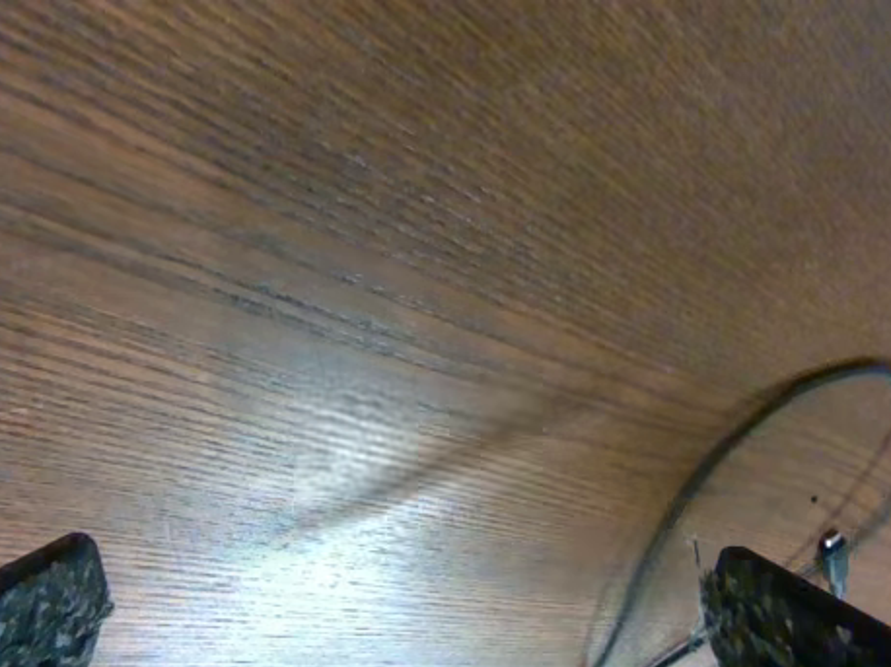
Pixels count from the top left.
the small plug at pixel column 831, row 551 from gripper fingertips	0.301 meters
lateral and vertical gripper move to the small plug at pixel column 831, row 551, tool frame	right 0.203 meters and down 0.152 meters
